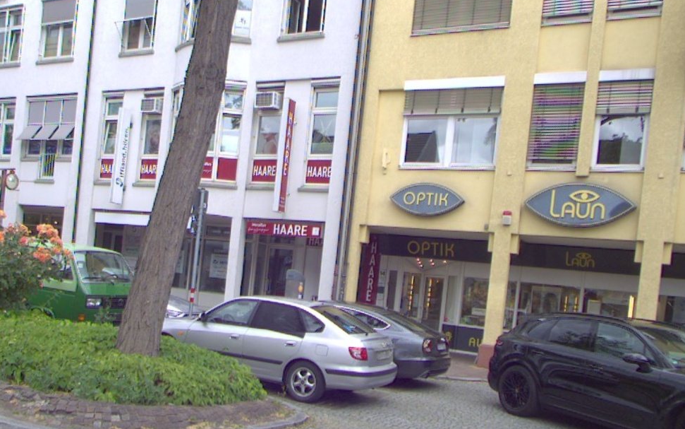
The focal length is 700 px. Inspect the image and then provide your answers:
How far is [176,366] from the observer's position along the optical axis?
7.45m

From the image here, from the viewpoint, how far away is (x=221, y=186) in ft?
67.5

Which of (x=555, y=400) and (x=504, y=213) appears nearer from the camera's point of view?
(x=555, y=400)

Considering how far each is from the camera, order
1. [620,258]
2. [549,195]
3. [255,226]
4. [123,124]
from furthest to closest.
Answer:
1. [123,124]
2. [255,226]
3. [620,258]
4. [549,195]

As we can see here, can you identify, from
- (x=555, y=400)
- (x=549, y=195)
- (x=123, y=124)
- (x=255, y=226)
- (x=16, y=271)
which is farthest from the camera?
(x=123, y=124)

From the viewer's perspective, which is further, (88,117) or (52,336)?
(88,117)

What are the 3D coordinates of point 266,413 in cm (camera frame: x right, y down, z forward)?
(-89, 222, 792)

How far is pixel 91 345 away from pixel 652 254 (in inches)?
496

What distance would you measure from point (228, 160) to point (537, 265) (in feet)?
30.4

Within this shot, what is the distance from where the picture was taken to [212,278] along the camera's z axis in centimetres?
2570

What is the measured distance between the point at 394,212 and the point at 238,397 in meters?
11.3

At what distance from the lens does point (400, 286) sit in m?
21.0

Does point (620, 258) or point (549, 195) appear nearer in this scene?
point (549, 195)

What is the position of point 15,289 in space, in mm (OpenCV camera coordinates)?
(-4500, 965, 9160)

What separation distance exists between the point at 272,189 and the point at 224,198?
5.22ft

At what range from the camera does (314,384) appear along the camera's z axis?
32.5 ft

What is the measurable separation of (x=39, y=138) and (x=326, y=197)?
1171 cm

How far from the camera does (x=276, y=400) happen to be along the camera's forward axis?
30.7 feet

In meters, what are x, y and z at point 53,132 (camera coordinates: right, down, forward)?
(-10.33, -2.84, 24.50)

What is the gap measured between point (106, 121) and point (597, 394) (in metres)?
18.9

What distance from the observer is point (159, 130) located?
894 inches

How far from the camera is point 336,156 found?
1946cm

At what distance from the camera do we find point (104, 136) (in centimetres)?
2376
